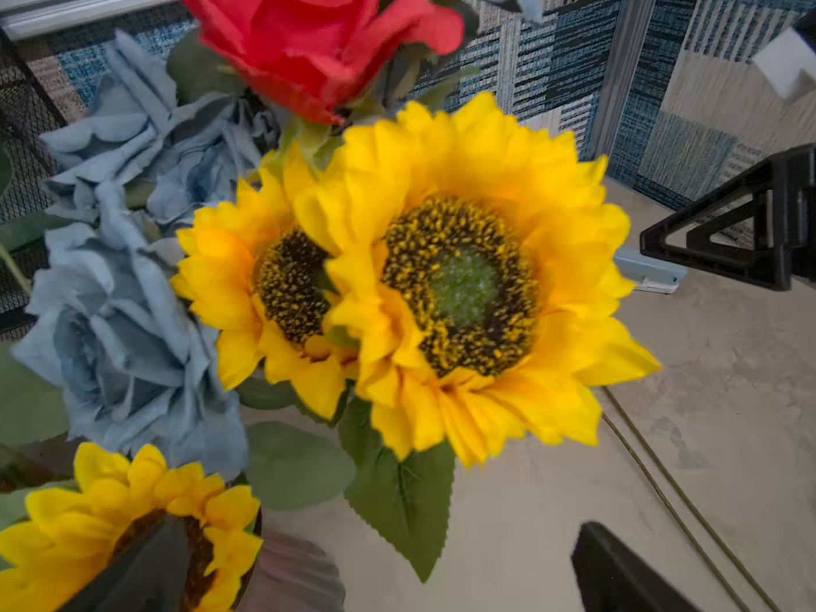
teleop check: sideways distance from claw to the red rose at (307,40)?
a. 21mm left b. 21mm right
a

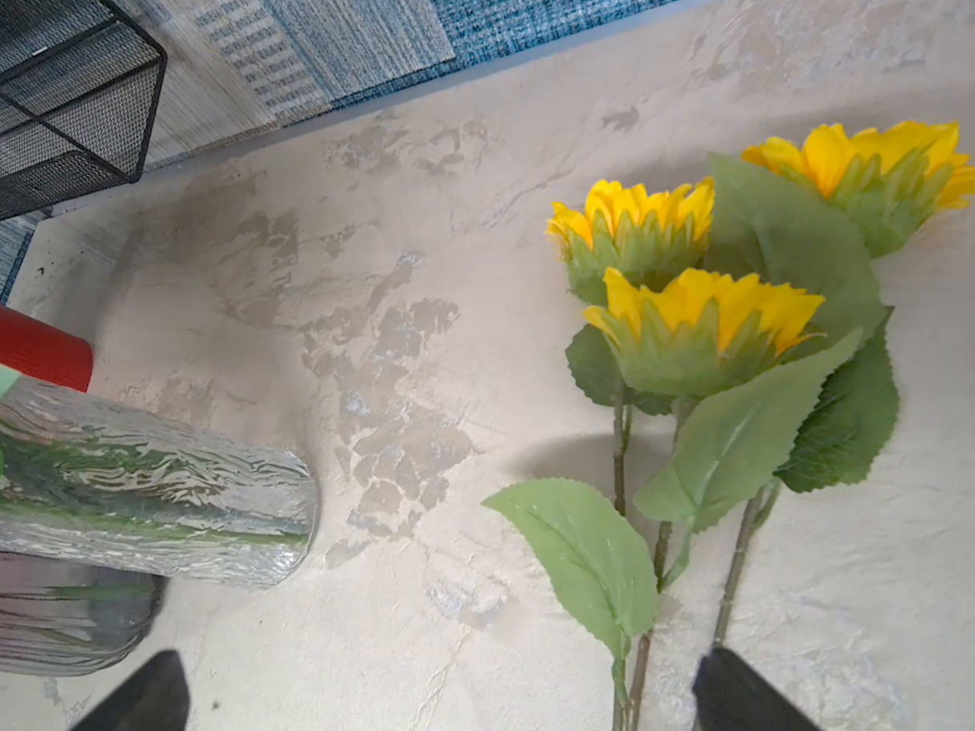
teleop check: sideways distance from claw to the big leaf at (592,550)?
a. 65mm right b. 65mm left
a

